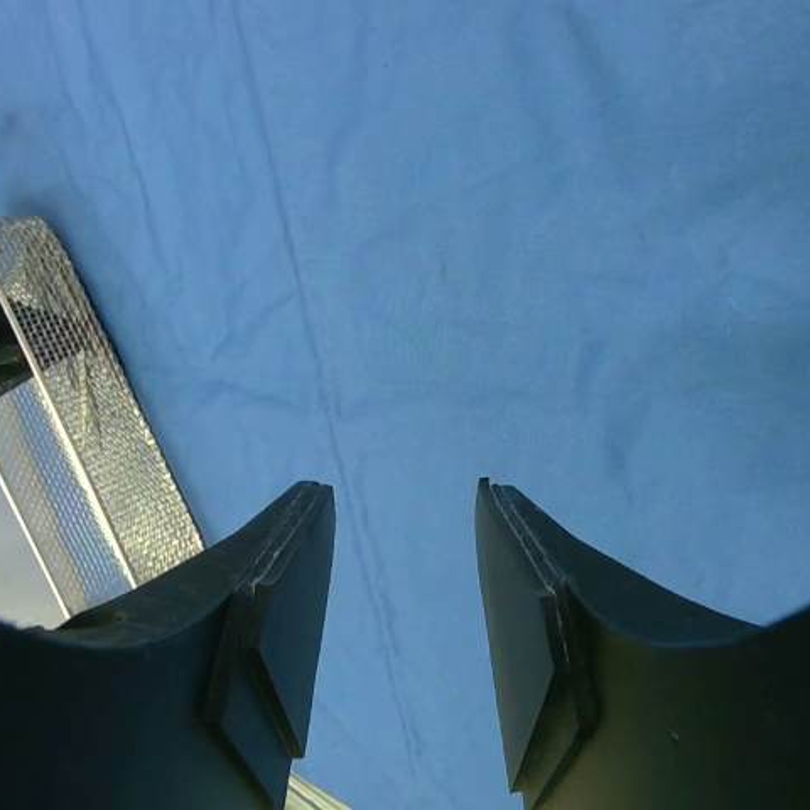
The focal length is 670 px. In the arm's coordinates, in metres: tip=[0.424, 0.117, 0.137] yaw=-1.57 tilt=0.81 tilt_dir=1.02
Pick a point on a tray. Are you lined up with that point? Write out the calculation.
Tray: at (73, 407)
Where the gripper would land if lowered straight down: (636, 334)
Offset right in the image ≈ -0.392 m
Offset up in the image ≈ -0.145 m
Image right, in the arm's axes = (cos(yaw), sin(yaw)) = (cos(-1.57), sin(-1.57)) = (0.001, -1.000)
Image up, in the arm's axes = (-sin(yaw), cos(yaw)) = (1.000, 0.001)
Move = offset right × image right + offset up × image up = -0.392 × (0.001, -1.000) + (-0.145) × (1.000, 0.001) = (-0.145, 0.392) m
Target = tip + move = (0.424, 0.117) + (-0.145, 0.392) = (0.279, 0.509) m
Length of the move = √((-0.145)² + 0.392²) = 0.418 m
Lined up (within 0.02 m)? 0.418 ≥ 0.02, so no
